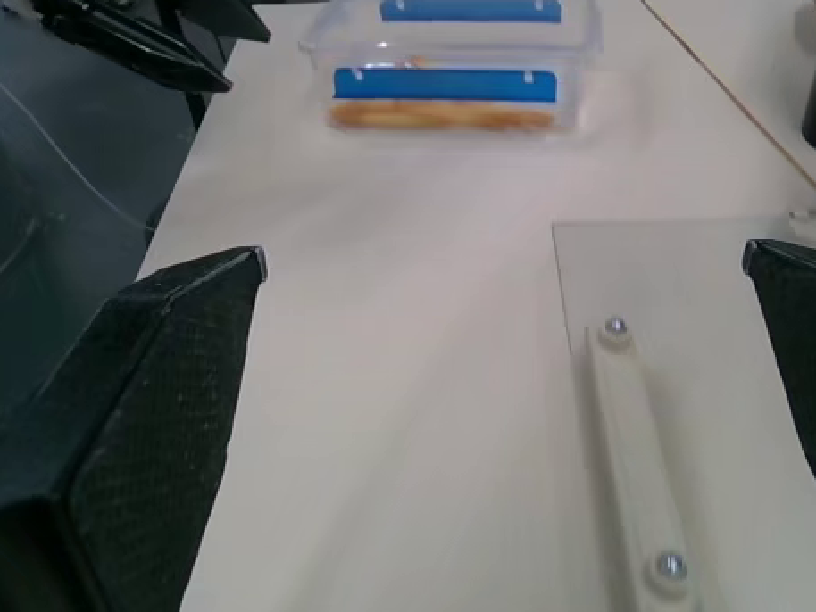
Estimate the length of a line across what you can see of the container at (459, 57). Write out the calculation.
Physical size ≈ 18.5 cm
Endpoints: (311, 57), (593, 57)
Size in pixels = 593 - 311 = 282 px
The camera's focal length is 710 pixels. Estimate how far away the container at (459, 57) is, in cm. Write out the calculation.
Distance from the camera = focal length * physical size / size in pixels = 710 * 18.5 / 282 = 46.6 cm
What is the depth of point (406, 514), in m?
0.258
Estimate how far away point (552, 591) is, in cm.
23.2
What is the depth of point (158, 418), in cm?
6.8
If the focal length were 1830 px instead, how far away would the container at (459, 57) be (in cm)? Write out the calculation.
Distance from the camera = focal length * physical size / size in pixels = 1830 * 18.5 / 282 = 120.1 cm
